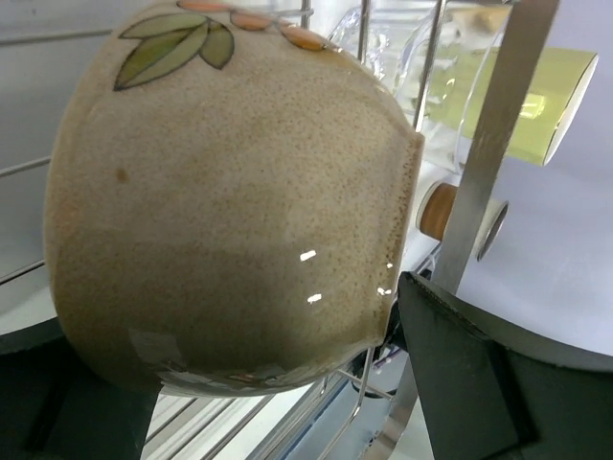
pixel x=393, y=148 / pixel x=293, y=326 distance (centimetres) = 4.3
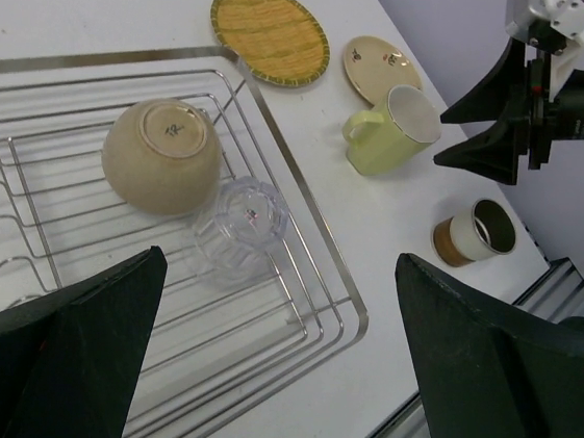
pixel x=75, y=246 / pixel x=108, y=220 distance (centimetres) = 3.9
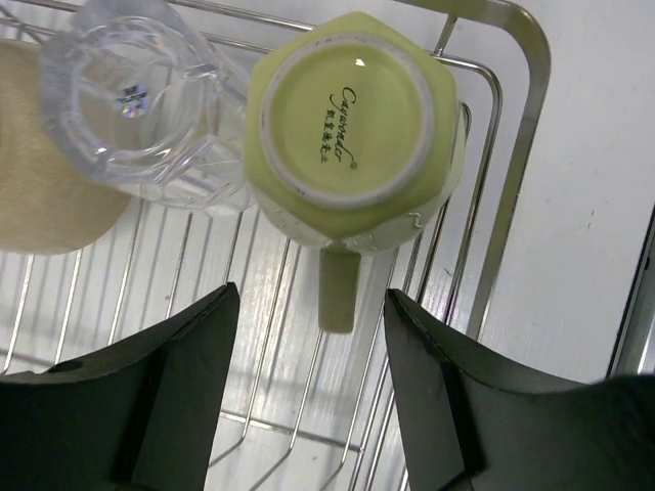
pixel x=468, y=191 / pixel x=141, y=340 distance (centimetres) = 20.6
